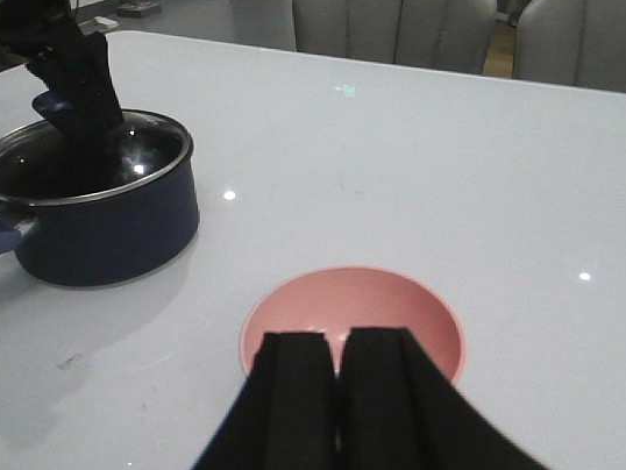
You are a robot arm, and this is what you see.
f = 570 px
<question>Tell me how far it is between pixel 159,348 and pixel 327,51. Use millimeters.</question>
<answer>approx. 1142 millimeters</answer>
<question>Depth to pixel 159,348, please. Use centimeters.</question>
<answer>approx. 42.5 centimeters</answer>
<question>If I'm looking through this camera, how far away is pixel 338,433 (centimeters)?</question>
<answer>approx. 9.5 centimeters</answer>
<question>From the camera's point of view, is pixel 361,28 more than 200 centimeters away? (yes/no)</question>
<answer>no</answer>
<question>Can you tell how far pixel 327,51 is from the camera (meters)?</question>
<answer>approx. 1.420 meters</answer>
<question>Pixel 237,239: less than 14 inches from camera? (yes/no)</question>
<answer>no</answer>
